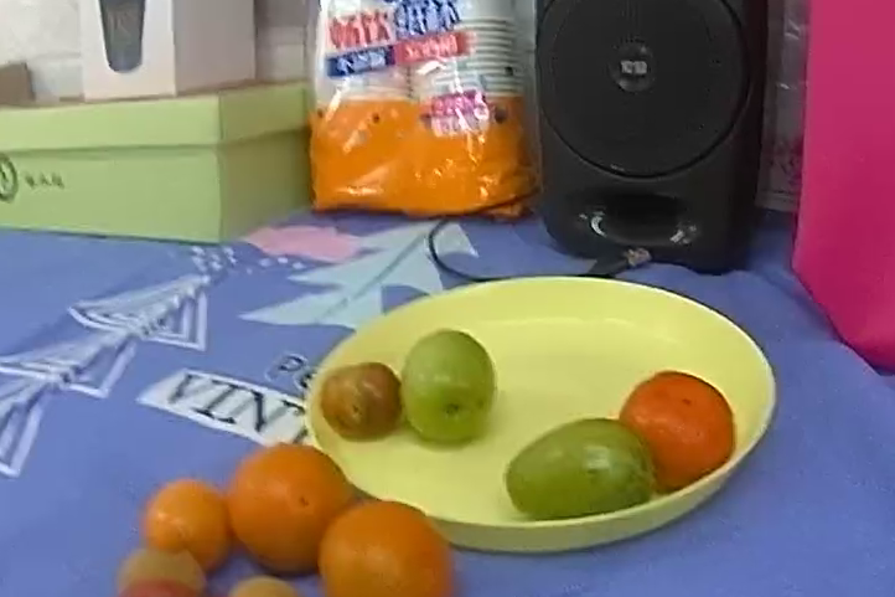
**Question:** If a pan meant to centre the green fruit @ (588, 467) went the right way but far too far, which edge of the view would the green fruit @ (588, 467) drift toward, left or right?
**Answer:** left

**Question:** Which would you need a bigger bag to carry, the green fruit @ (588, 467) or the green box @ (216, 165)?
**Answer:** the green box

**Question:** Suppose the green fruit @ (588, 467) and the green box @ (216, 165) traded containers that were each made to measure. Which would end up with spare room, the green box @ (216, 165) or the green fruit @ (588, 467)?
**Answer:** the green fruit

**Question:** Which edge of the photo, right or left, is the green fruit @ (588, 467) farther from?
**Answer:** left

